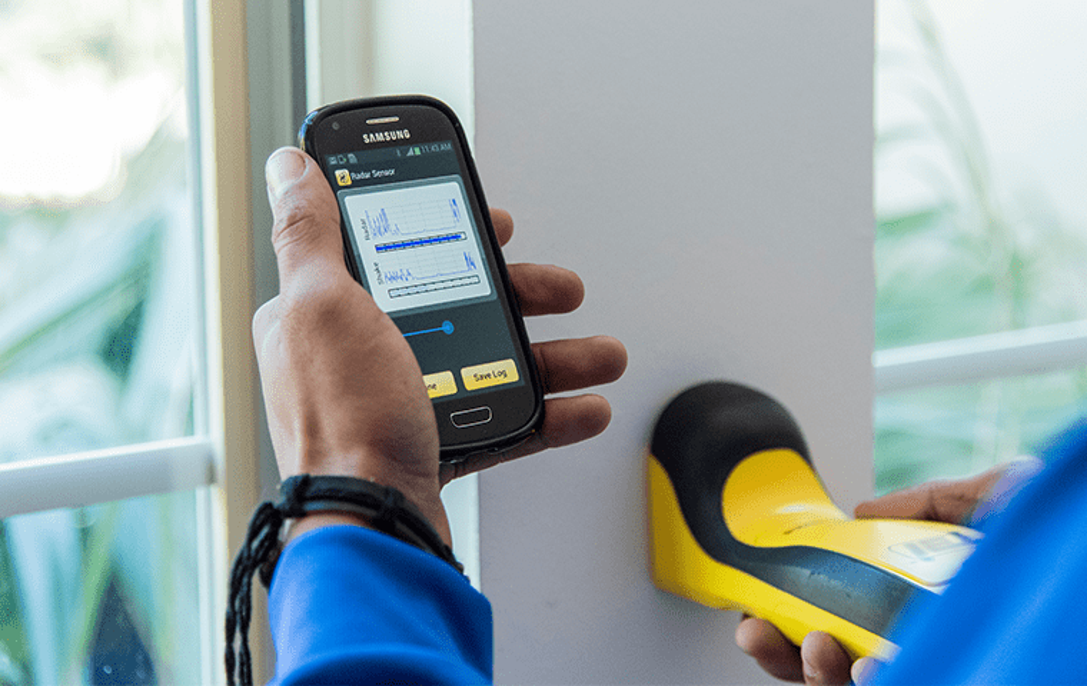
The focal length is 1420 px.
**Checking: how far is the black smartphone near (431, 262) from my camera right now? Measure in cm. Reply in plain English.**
It's roughly 48.1 centimeters from the lens.

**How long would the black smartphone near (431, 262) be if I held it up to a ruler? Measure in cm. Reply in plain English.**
Roughly 12.7 centimeters.

